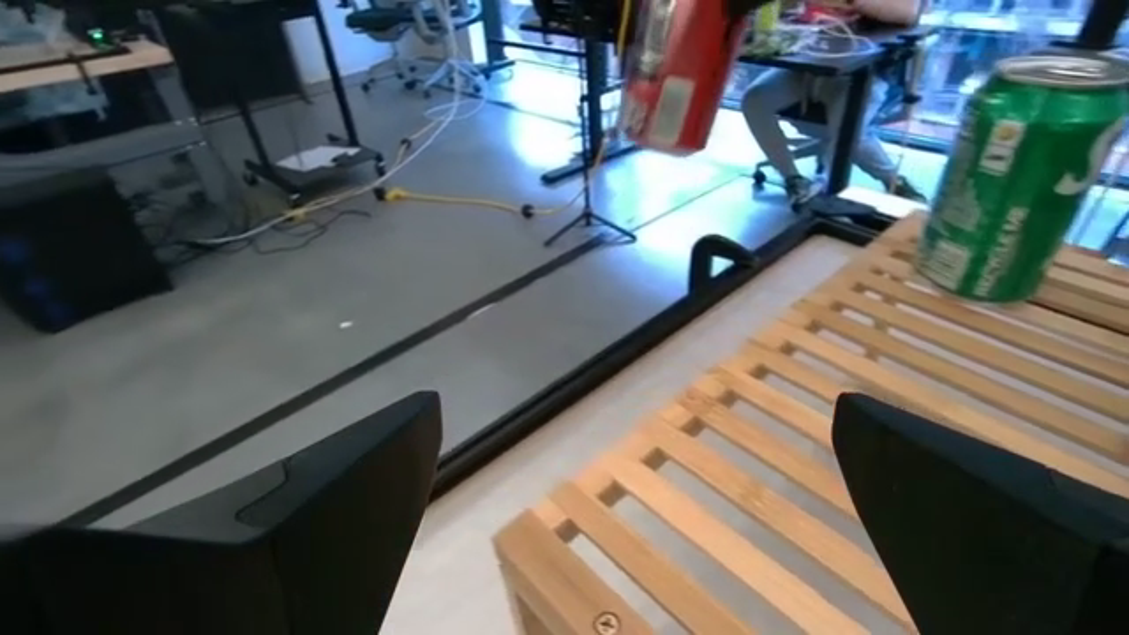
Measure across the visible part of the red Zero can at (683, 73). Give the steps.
Real span ≈ 6.0 cm
Edge pixels: (629, 60), (724, 83)
Apparent span = √((724 − 629)² + (83 − 60)²) = 98 px
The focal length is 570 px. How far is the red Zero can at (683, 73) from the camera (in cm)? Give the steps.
Distance from the camera = focal length × real span ÷ apparent span = 570 × 6.0 ÷ 98 = 34.9 cm
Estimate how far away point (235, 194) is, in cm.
298.6
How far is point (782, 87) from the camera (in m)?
2.574
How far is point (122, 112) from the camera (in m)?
2.707
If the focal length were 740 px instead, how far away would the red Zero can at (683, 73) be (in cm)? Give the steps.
Distance from the camera = focal length × real span ÷ apparent span = 740 × 6.0 ÷ 98 = 45.3 cm
